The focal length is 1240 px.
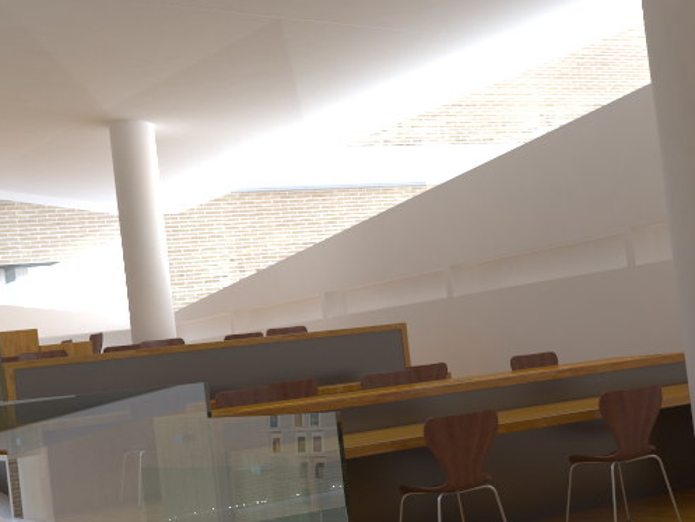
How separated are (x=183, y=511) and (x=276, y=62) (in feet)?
15.5

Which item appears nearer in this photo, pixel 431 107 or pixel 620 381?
pixel 620 381

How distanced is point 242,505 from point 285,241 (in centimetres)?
785

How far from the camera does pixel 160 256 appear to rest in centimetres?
1181

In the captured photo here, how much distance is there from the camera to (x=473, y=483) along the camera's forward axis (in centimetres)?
534

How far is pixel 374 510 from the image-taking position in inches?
241

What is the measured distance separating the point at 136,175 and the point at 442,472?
6271 millimetres

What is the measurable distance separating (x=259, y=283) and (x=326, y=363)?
4.36m

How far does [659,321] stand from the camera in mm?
8450

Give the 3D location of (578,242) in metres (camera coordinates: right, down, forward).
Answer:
(1.74, -0.13, 9.44)

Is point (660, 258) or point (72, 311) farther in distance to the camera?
point (72, 311)

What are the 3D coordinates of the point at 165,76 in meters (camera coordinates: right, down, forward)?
(-1.50, -1.52, 10.26)

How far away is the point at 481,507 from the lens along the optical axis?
646cm

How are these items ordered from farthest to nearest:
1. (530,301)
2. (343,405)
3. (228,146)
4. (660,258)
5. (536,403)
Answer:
(228,146), (530,301), (660,258), (536,403), (343,405)

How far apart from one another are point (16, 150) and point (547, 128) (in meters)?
6.25

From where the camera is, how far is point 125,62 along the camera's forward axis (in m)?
9.76

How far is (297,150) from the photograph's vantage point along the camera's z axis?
13.0 metres

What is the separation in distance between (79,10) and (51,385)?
2.53m

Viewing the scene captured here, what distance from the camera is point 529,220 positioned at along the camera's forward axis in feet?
31.4

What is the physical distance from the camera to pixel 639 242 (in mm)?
8657

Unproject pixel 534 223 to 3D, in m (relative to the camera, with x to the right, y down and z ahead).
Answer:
(1.43, -0.28, 9.52)

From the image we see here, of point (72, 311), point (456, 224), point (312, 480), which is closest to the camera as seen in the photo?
point (312, 480)
